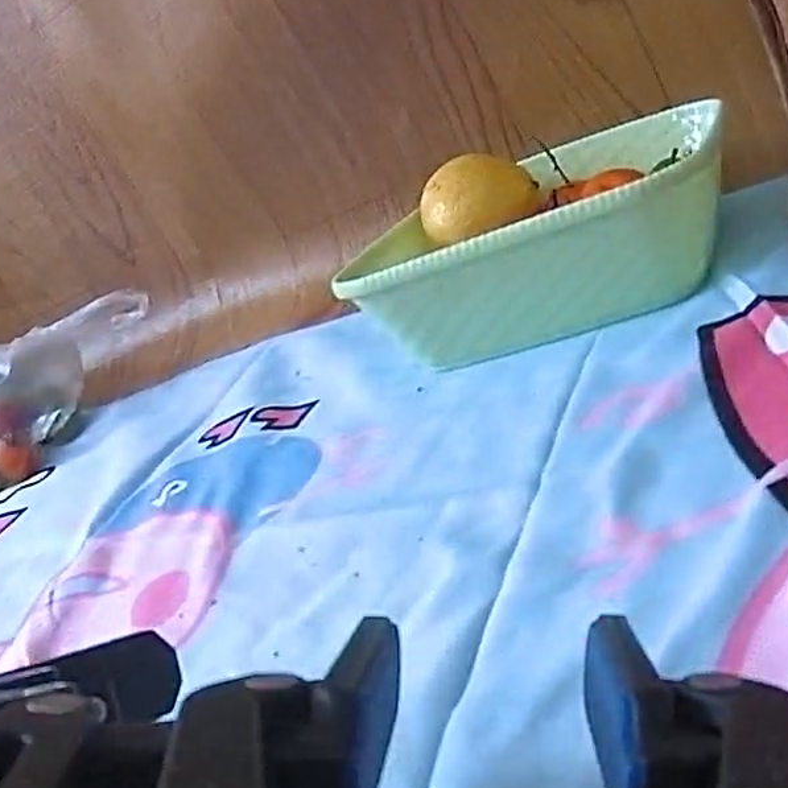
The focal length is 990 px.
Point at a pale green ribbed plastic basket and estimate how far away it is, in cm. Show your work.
Location: (617, 254)
Edges: (361, 308), (718, 189)
Span in the image = √((718 − 361)² + (308 − 189)²) = 376 px
True span ≈ 15.4 cm
Distance = focal length × true span ÷ span in the image = 990 × 15.4 ÷ 376 = 40.5 cm
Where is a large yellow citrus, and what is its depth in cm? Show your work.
Location: (478, 194)
Edges: (420, 213), (526, 174)
Span in the image = √((526 − 420)² + (213 − 174)²) = 113 px
True span ≈ 5.7 cm
Distance = focal length × true span ÷ span in the image = 990 × 5.7 ÷ 113 = 49.9 cm
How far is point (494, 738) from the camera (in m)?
0.213
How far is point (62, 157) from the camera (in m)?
0.648
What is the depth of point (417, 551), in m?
0.301
